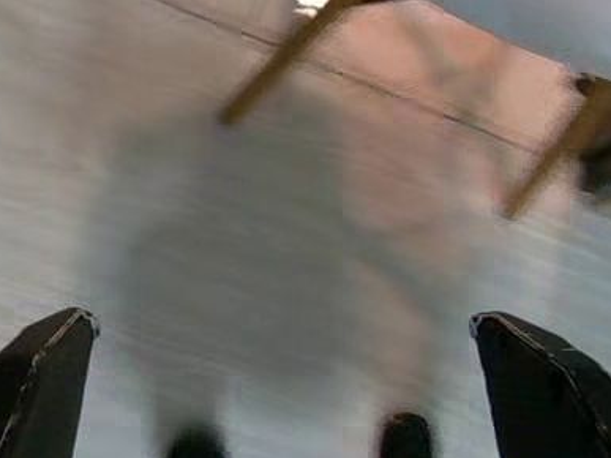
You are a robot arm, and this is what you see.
Looking through the camera, the spot at pixel (543,454) is about 89 millimetres away.
The distance of the spot at pixel (543,454) from the spot at pixel (378,86) is about 694 millimetres.
Relative to the camera, the spot at pixel (356,414) sits at a depth of 649 millimetres.
Between the spot at pixel (494,357) and the spot at pixel (7,206), the one more in the foreground is the spot at pixel (494,357).
The camera sees the spot at pixel (378,86) at a depth of 753 millimetres.
